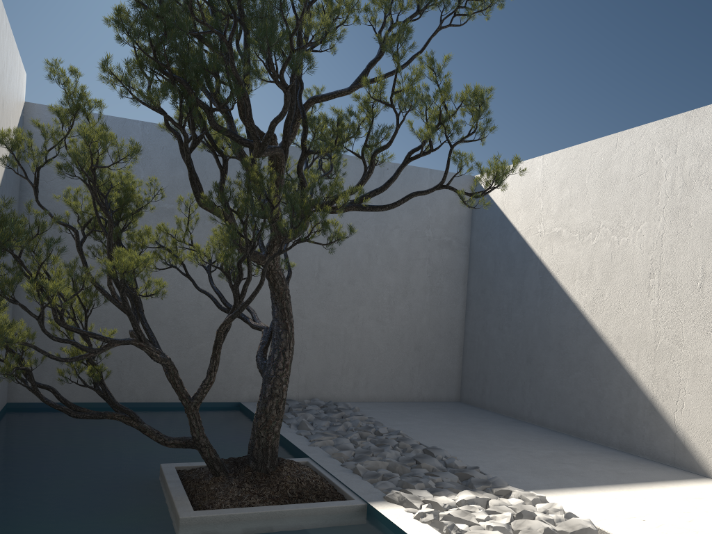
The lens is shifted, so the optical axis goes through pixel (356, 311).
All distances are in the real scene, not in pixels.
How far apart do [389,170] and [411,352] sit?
2.12 m

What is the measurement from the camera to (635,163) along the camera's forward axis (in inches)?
206

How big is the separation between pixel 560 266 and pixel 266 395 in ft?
12.0

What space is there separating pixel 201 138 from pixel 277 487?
189cm

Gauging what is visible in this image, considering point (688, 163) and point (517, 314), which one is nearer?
point (688, 163)

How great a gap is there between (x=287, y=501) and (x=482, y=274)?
452cm

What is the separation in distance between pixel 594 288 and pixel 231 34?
423 centimetres

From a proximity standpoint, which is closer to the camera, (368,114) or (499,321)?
(368,114)

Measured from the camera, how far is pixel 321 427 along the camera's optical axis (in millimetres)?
5300

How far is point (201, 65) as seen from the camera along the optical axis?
2687 mm

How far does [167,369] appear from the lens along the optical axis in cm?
331

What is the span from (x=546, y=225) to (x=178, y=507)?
458 centimetres

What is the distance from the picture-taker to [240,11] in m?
2.85

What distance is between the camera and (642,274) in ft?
16.7

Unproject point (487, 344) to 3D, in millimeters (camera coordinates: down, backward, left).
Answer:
(377, -7037, -1508)

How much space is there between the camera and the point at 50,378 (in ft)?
18.9

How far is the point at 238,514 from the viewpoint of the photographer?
3125 mm

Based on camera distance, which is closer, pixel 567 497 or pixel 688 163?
pixel 567 497

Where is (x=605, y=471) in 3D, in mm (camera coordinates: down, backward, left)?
(1156, -4438, -1799)

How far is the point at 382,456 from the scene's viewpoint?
14.5 feet

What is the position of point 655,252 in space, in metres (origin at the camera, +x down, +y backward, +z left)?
(-0.48, -4.99, -2.43)

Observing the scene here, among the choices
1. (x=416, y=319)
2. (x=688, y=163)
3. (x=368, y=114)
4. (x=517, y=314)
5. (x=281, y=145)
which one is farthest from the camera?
(x=416, y=319)

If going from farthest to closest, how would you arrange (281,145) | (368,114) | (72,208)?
(72,208) → (281,145) → (368,114)
